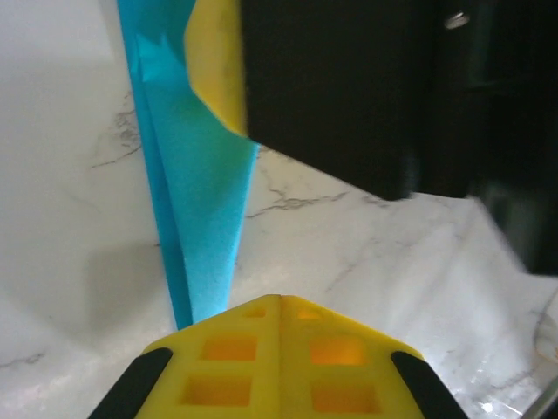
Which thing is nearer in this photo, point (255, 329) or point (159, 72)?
point (255, 329)

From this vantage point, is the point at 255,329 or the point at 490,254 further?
the point at 490,254

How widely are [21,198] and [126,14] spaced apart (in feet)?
0.182

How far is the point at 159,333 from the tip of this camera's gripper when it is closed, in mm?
42

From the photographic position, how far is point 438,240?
174mm

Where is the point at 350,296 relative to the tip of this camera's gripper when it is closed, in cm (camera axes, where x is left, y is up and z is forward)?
(-3.0, -0.9, 5.3)

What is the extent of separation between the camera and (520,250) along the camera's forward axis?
0.049 meters

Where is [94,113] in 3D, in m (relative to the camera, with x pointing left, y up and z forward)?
(0.049, 0.026, 0.091)

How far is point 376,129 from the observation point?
0.061 m

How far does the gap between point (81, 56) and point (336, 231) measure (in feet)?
0.338

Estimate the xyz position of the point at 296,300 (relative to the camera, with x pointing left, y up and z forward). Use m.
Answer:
(-0.005, -0.023, 0.086)

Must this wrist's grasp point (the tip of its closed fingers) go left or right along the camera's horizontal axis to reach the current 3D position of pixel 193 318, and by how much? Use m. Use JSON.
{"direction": "left", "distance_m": 0.029}

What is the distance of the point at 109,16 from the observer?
0.090m

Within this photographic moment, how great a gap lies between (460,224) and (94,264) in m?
0.173

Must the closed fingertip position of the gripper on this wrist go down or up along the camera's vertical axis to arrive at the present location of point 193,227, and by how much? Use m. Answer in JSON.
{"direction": "up", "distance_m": 0.024}

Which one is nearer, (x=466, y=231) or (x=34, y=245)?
(x=34, y=245)

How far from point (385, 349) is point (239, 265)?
0.215 ft

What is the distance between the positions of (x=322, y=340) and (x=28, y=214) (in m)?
0.080

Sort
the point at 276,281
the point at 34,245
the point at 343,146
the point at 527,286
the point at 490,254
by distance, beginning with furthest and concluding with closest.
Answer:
the point at 527,286 → the point at 490,254 → the point at 276,281 → the point at 34,245 → the point at 343,146

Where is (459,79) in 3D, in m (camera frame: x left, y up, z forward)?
(-0.031, 0.022, 0.059)

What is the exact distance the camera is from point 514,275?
22.0 centimetres

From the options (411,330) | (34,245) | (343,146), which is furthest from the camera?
(411,330)

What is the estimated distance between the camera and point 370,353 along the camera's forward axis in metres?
0.062

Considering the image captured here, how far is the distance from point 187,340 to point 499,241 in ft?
0.669

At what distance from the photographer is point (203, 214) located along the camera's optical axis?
10.9cm

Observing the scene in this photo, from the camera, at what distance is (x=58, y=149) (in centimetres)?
8.8

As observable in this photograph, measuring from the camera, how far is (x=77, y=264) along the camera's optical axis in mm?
94
